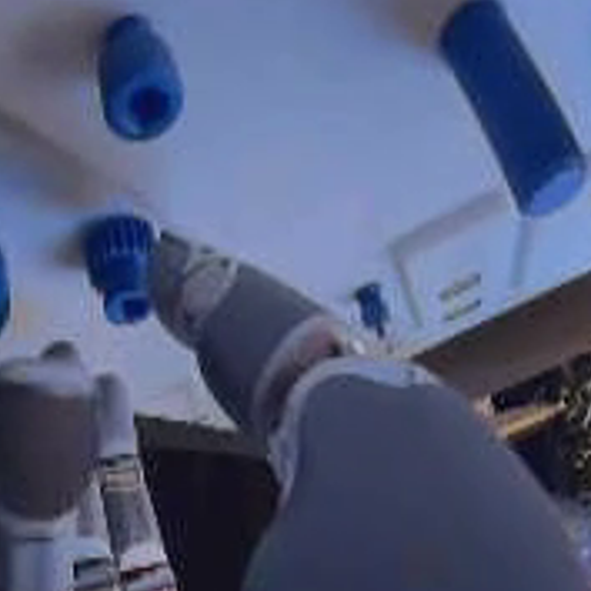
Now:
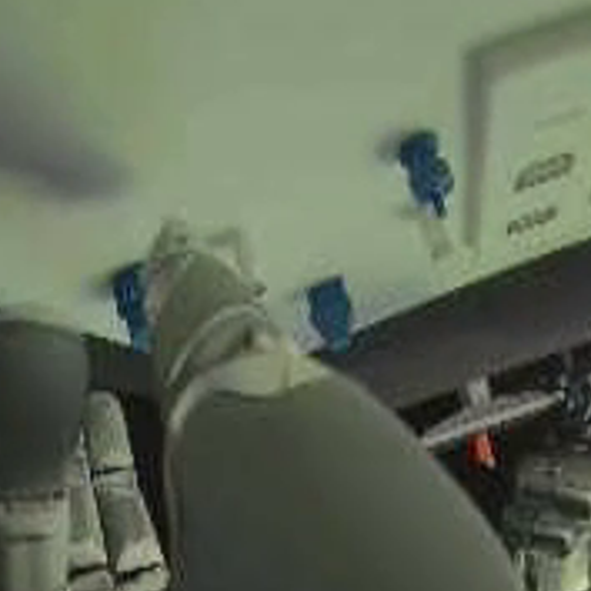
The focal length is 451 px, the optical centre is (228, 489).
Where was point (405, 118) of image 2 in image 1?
[358, 275]
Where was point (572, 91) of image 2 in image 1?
[466, 248]
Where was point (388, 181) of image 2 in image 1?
[348, 312]
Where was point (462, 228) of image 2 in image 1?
[412, 323]
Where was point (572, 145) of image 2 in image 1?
[478, 270]
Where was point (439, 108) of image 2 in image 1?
[379, 268]
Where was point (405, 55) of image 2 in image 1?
[349, 257]
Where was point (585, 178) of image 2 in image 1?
[498, 279]
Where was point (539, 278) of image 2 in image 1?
[493, 334]
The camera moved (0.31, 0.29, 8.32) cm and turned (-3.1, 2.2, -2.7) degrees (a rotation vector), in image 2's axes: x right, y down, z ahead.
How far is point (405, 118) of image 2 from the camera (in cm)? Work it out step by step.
In image 1: (358, 275)
Lens distortion: too large to triangulate
Estimated depth ~ 11.0 cm
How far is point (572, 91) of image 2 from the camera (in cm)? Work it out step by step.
In image 1: (466, 248)
Lens distortion: too large to triangulate
Estimated depth ~ 8.8 cm
